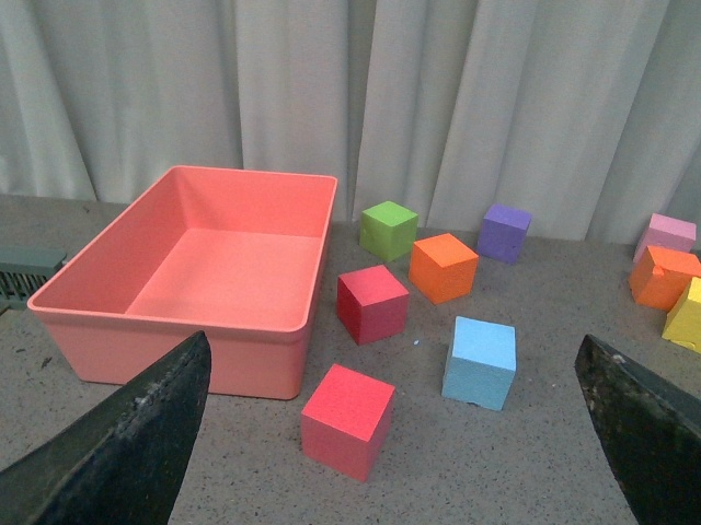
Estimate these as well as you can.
Relative to the claw's center line in the wrist camera, how far up or down is the red cube at column 346, row 415?
204 mm down

Sideways, where's the red cube at column 346, row 415 compared to the fingertips?
12 mm left

What's the approach distance from the fingertips to the red cube at column 346, row 415?
161 mm

